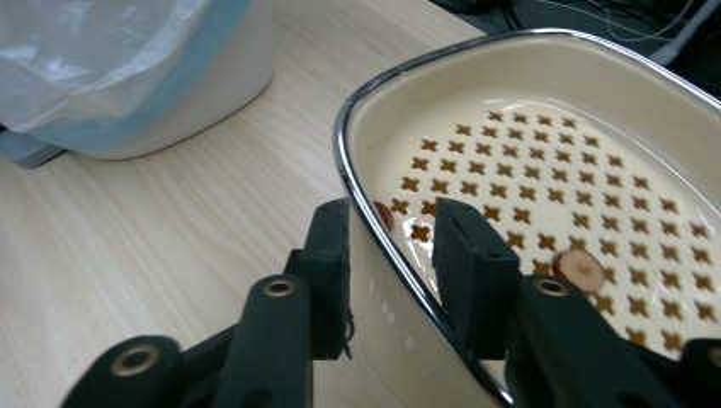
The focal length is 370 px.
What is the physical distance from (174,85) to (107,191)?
93 millimetres

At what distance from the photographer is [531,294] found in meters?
0.068

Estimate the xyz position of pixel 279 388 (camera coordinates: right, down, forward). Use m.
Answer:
(-0.010, 0.024, 0.048)

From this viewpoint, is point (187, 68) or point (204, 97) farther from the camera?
point (204, 97)

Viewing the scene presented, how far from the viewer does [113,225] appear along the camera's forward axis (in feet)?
0.772

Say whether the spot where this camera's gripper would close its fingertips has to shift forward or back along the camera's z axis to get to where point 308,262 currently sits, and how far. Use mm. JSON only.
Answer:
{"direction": "back", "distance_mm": 37}

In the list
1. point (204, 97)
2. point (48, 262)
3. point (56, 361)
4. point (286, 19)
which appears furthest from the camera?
point (286, 19)

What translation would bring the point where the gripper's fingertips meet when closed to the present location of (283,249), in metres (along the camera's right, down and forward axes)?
(-0.057, 0.022, 0.121)

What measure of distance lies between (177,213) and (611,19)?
6.507ft

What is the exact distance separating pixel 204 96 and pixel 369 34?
0.618ft

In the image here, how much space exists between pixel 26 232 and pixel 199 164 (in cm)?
11.0

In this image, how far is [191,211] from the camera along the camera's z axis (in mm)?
244

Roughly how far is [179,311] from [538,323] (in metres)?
0.201

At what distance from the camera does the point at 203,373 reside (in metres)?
0.062

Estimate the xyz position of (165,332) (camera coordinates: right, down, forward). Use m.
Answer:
(-0.106, 0.071, 0.201)

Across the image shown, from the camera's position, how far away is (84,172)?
256mm

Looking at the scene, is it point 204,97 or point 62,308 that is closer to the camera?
point 62,308

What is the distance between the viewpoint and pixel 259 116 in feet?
0.974

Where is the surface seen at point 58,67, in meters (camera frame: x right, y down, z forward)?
(-0.144, -0.065, 0.175)

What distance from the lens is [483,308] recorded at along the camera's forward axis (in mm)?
76

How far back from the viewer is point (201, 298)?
0.213 meters

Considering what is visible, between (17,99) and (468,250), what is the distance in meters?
0.239

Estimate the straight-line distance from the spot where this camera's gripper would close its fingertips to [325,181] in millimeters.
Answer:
159

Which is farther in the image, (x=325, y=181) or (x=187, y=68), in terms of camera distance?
(x=325, y=181)

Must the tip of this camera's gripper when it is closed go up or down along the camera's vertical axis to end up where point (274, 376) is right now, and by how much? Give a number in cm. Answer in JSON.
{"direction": "down", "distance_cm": 1.7}

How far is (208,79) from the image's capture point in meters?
0.248

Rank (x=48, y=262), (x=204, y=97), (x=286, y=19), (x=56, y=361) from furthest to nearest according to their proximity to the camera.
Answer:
(x=286, y=19) > (x=204, y=97) > (x=48, y=262) > (x=56, y=361)
